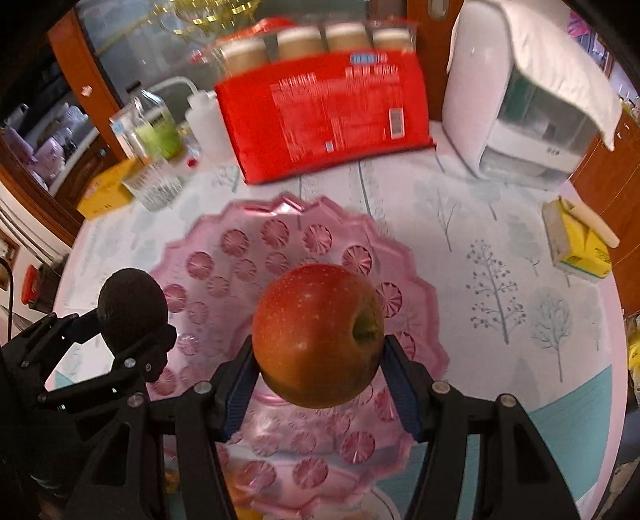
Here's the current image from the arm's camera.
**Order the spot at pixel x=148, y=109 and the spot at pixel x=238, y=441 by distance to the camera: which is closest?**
spot at pixel x=238, y=441

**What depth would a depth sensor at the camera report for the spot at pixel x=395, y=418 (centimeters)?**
14.8

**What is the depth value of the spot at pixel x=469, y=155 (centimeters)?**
28.2

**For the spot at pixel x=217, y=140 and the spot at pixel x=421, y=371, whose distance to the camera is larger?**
spot at pixel x=217, y=140

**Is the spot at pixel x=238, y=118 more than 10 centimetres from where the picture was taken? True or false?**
true

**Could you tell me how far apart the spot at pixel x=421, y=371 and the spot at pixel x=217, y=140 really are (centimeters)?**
41.7

